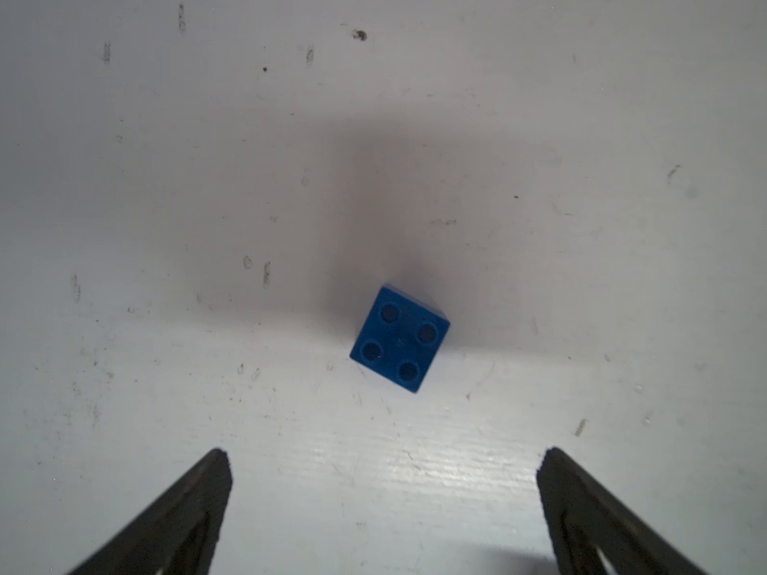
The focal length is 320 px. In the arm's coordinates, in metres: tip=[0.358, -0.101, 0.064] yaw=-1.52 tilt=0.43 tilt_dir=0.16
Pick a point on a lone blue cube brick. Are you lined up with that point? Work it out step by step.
Lone blue cube brick: at (400, 339)
Spot straight below the gripper: (388, 390)
Gap right in the picture ~ 0.005 m
Gap up in the picture ~ 0.027 m
Picture right, in the arm's axes = (cos(yaw), sin(yaw)) = (cos(-1.52), sin(-1.52)) = (0.051, -0.999)
Picture up, in the arm's axes = (-sin(yaw), cos(yaw)) = (0.999, 0.051)
Move = gap right * picture right + gap up * picture up = 0.005 * (0.051, -0.999) + 0.027 * (0.999, 0.051) = (0.027, -0.004) m
Goal = tip + move = (0.358, -0.101) + (0.027, -0.004) = (0.385, -0.105) m
Length of the move = sqrt(0.027**2 + (-0.004)**2) = 0.027 m
Lined up (within 0.02 m)? 0.027 >= 0.02, so no
